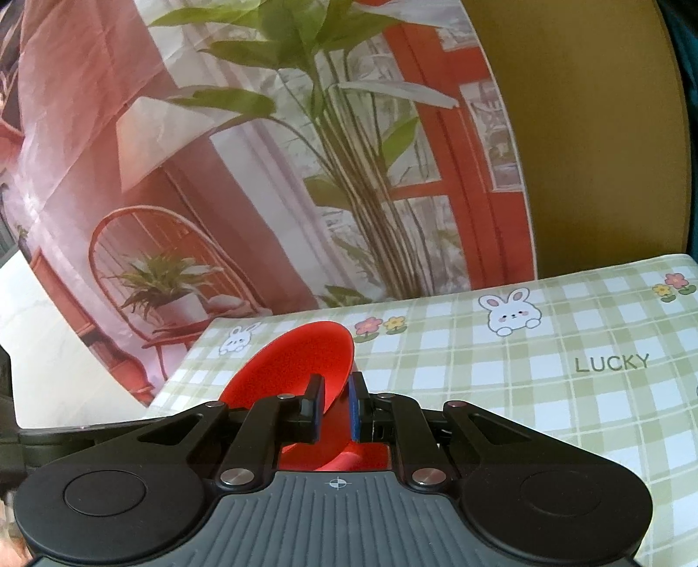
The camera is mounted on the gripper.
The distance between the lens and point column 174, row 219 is 58.9 cm.
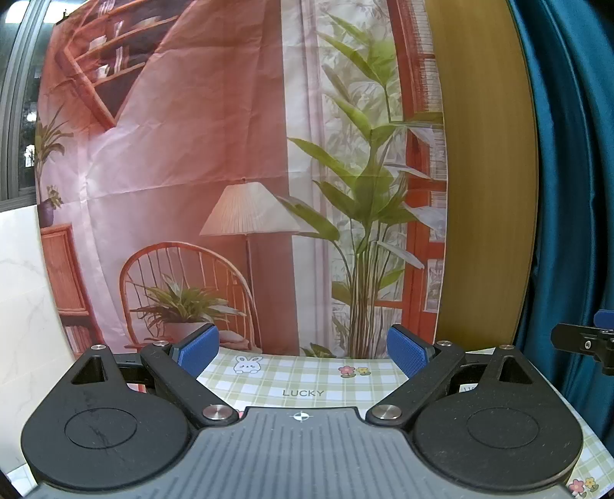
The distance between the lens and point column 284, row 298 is 83.8 cm.
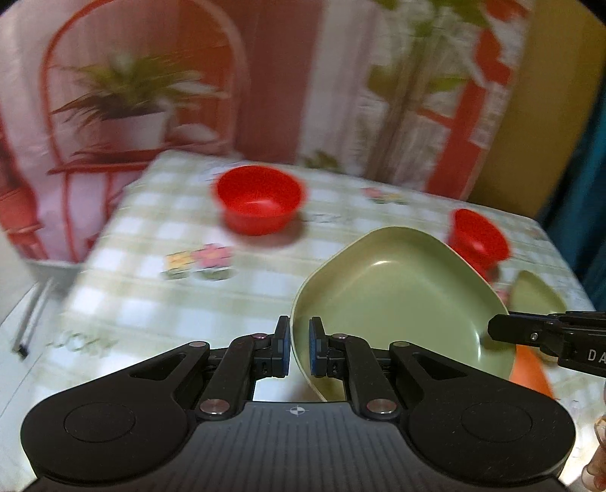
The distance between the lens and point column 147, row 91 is 42.8 cm.
